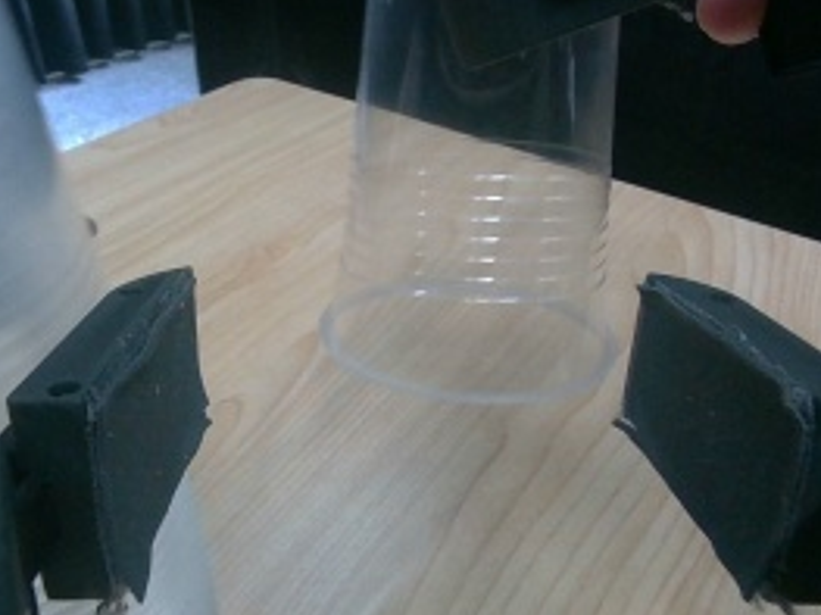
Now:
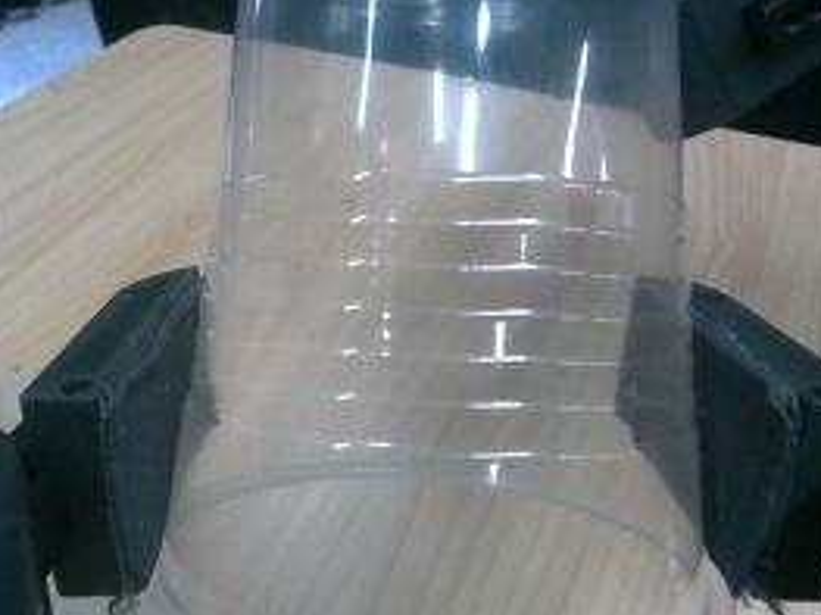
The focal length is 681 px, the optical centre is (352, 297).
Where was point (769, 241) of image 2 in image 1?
[817, 340]
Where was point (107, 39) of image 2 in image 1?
[205, 85]
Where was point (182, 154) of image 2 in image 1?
[269, 192]
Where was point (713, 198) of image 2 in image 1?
[766, 293]
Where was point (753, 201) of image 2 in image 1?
[806, 300]
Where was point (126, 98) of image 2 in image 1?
[224, 137]
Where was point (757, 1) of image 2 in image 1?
moved
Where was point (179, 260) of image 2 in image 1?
[256, 284]
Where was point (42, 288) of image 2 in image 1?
hidden
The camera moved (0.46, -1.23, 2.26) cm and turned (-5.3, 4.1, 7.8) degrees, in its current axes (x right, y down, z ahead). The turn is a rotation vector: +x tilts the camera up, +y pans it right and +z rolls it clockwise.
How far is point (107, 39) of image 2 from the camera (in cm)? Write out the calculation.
Match in image 1: (205, 85)
Lens distortion: small
Without the rotation = (205, 85) rotated by (5.3, -4.1, -7.8) degrees = (114, 36)
Shift in x = 114 − 107 = 7 px, too small to triangulate
Depth by eye ≈ 136.4 cm
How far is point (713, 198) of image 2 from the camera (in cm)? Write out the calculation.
Match in image 1: (766, 293)
Lens distortion: small
Without the rotation = (766, 293) rotated by (5.3, -4.1, -7.8) degrees = (697, 180)
Shift in y = 180 − 198 = -18 px
Pixels from centre = 180 − 297 = -117 px
Depth = (focal length × move down − pixels from centre × move ahead) ÷ shift = (681 × (-1.23) − (-117) × 2.26) ÷ (-18) = (-837.63 − (-264.42)) ÷ (-18) = -573.21 ÷ (-18) = 31.8 cm
